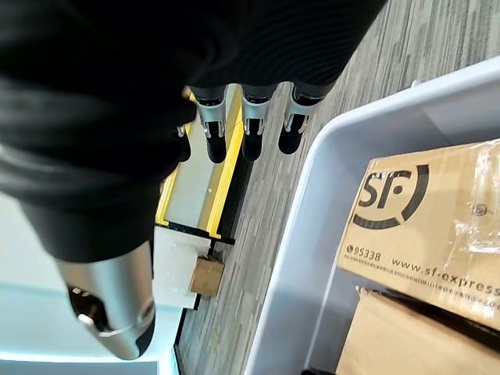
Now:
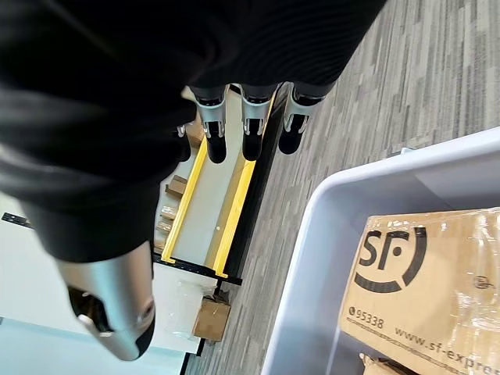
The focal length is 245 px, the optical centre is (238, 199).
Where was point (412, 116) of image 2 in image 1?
[412, 66]
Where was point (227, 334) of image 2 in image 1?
[222, 290]
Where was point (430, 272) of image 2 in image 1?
[429, 205]
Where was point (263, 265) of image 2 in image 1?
[256, 224]
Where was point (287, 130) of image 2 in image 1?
on the gripper
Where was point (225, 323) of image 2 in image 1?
[219, 279]
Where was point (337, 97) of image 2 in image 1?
hidden
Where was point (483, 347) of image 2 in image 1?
[478, 267]
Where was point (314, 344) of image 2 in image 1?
[310, 283]
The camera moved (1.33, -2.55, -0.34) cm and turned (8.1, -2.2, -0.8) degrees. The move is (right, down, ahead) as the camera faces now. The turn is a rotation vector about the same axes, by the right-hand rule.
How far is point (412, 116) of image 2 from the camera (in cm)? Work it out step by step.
In image 1: (412, 66)
Lens distortion: small
Without the rotation = (412, 66) rotated by (-8.1, 2.2, 0.8) degrees = (416, 107)
Disparity in y = 107 - 116 = -9 px, too small to triangulate
Depth by eye ≈ 77.1 cm
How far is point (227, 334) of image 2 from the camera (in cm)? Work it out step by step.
In image 1: (222, 290)
Lens distortion: small
Without the rotation = (222, 290) rotated by (-8.1, 2.2, 0.8) degrees = (229, 331)
Disparity in y = 331 - 334 = -3 px, too small to triangulate
Depth by eye ≈ 151.6 cm
